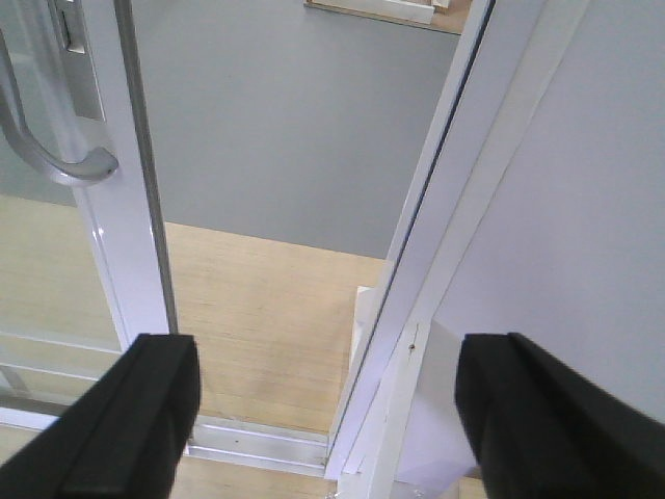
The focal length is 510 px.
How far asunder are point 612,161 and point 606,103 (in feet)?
0.201

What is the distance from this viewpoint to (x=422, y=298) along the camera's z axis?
0.596 metres

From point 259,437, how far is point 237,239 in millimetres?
554

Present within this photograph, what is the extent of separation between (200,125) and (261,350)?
919mm

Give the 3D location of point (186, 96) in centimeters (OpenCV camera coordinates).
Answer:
(-54.6, -50.5, 190.0)

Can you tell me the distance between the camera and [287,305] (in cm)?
130.8

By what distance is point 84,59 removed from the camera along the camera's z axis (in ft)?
1.360

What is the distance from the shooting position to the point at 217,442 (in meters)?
1.045

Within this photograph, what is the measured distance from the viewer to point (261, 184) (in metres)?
1.626

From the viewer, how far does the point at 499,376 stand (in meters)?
0.101

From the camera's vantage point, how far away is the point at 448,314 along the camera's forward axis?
618mm

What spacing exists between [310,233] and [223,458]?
676mm

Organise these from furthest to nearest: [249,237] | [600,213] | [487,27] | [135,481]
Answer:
[249,237] → [600,213] → [487,27] → [135,481]

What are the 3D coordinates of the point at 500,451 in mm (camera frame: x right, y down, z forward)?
(29, 38, 92)

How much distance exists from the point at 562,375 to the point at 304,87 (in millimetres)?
2057

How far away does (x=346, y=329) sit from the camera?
1285 millimetres

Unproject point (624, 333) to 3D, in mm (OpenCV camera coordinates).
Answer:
(337, 116, 607)

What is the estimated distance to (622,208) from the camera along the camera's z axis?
0.477 m

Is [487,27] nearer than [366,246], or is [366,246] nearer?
[487,27]

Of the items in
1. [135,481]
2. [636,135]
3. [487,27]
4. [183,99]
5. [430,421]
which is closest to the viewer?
[135,481]

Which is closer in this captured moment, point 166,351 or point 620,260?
point 166,351

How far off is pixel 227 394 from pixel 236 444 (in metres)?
0.113
